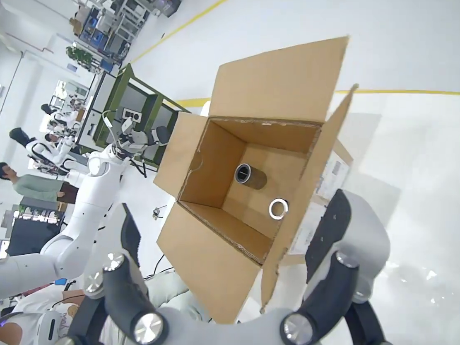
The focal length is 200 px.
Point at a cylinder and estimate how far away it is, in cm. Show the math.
Pixel: (251, 177)
Opposite edges: (235, 170), (265, 184)
Size in pixels = sqrt((265 - 235)**2 + (184 - 170)**2) = 33 px
True size ~ 8.6 cm
Depth = focal length * true size / size in pixels = 200 * 8.6 / 33 = 52.1 cm
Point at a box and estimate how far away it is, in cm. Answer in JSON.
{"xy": [207, 161], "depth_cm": 53.2}
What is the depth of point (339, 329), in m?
0.343
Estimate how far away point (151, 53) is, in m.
3.939
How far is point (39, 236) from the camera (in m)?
4.155
